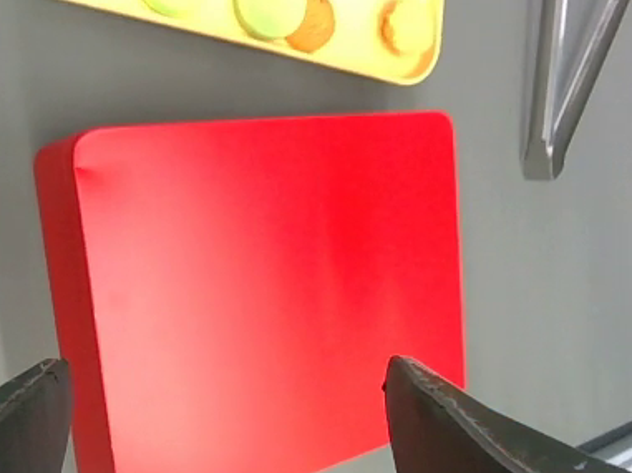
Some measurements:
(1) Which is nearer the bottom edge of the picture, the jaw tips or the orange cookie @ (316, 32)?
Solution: The jaw tips are closer to the bottom edge than the orange cookie @ (316, 32).
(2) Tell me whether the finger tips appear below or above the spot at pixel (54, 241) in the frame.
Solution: The finger tips appear below the spot at pixel (54, 241) in the frame.
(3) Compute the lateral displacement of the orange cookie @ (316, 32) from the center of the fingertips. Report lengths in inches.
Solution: Maybe 2.2 in right.
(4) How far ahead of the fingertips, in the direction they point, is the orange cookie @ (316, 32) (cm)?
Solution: Roughly 31.3 cm ahead of the tips.
